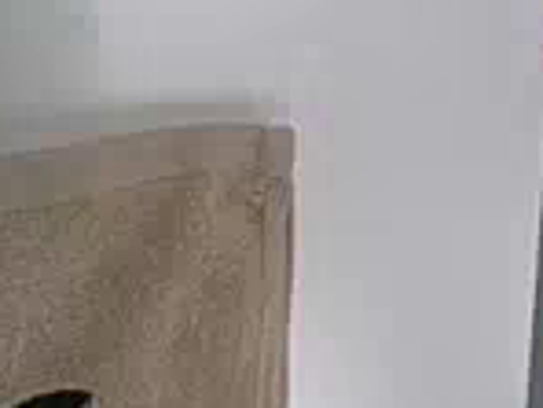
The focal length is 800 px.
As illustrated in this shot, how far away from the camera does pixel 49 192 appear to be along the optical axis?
24.4 cm

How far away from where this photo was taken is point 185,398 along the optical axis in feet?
0.948

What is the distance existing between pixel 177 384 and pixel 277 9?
136 mm

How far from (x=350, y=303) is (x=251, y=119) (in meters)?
0.097

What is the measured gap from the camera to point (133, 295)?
269mm

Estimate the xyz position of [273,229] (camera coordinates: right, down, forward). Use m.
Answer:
(0.002, 0.009, 0.302)

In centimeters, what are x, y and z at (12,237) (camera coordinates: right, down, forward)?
(-7.1, 0.9, 24.0)

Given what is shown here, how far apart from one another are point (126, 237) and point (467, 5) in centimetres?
18.9

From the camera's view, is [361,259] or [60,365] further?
[361,259]

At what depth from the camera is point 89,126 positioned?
0.823 ft

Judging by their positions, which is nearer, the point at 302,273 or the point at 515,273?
the point at 302,273

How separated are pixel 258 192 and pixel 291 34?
59mm

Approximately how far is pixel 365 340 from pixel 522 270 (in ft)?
0.407

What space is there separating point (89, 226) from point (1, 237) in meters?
0.027

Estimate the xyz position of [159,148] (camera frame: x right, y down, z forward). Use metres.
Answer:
(-0.035, -0.018, 0.266)

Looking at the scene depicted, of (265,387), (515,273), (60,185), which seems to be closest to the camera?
(60,185)

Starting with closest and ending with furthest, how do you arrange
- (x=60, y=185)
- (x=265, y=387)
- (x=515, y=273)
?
(x=60, y=185) → (x=265, y=387) → (x=515, y=273)

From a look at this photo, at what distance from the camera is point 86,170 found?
0.823 ft

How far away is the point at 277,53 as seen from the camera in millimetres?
291

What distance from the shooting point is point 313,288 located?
32.3cm

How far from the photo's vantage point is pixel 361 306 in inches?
13.57

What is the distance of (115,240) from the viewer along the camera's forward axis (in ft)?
0.859

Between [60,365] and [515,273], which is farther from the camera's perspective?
[515,273]
